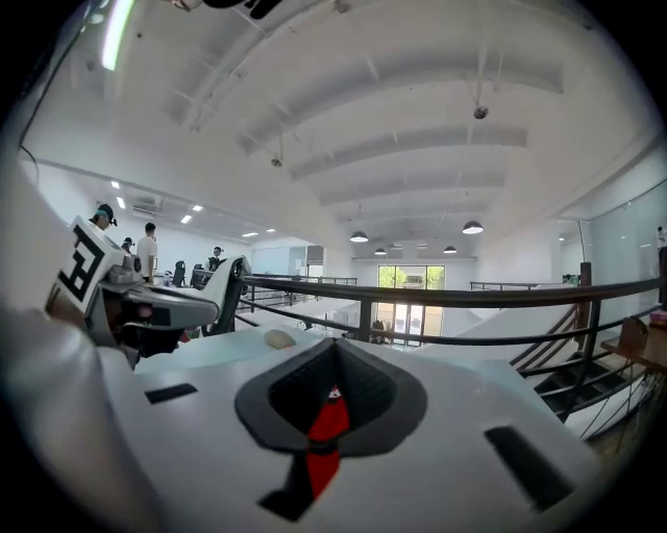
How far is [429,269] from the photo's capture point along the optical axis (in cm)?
622.4

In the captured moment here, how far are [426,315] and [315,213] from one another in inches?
283.74

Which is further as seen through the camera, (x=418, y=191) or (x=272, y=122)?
(x=418, y=191)

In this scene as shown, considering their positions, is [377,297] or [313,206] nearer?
[377,297]

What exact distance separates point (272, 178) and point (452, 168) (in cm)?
451.7

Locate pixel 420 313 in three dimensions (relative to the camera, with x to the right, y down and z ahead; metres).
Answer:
(4.374, 2.650, 7.227)

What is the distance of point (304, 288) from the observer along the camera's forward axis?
3.359 ft

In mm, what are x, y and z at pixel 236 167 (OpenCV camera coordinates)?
(-2159, -2084, 2801)

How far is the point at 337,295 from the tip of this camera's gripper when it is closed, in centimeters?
82.5

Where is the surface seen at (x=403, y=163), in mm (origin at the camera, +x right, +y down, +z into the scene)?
(1661, -2364, 3244)

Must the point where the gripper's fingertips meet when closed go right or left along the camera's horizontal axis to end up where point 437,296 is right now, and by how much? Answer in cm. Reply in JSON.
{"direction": "right", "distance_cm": 48.6}

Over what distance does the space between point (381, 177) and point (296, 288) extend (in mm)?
4073

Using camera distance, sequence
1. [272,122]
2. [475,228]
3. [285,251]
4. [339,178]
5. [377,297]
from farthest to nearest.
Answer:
[285,251], [339,178], [475,228], [272,122], [377,297]

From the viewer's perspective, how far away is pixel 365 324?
80.3 centimetres

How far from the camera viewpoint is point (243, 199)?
3.133 metres

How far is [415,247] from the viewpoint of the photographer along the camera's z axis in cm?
621.6

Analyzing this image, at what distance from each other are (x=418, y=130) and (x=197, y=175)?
432.2cm

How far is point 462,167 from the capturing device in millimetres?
2801

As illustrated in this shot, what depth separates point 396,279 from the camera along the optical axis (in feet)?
22.017

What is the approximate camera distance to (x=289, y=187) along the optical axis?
160.96 inches

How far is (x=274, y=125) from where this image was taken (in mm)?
2307

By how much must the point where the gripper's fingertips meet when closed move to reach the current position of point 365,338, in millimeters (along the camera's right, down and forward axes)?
(172, 364, 687)

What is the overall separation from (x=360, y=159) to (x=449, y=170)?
2273 millimetres

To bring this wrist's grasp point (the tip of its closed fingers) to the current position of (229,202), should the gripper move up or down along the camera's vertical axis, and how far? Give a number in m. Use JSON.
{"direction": "up", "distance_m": 1.337}

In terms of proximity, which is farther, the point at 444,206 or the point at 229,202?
the point at 444,206

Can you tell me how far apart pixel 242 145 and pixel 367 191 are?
3528 millimetres

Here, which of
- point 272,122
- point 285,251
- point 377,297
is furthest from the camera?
point 285,251
